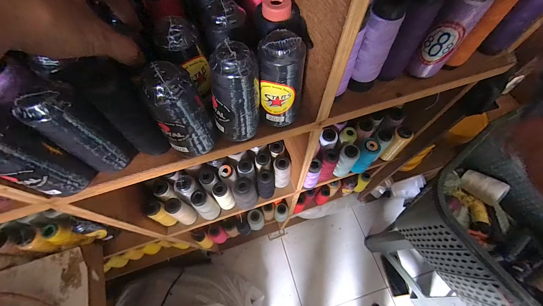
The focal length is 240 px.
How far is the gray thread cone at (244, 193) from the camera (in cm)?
53.5
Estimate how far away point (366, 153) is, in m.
0.551
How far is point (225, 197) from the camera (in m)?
0.516
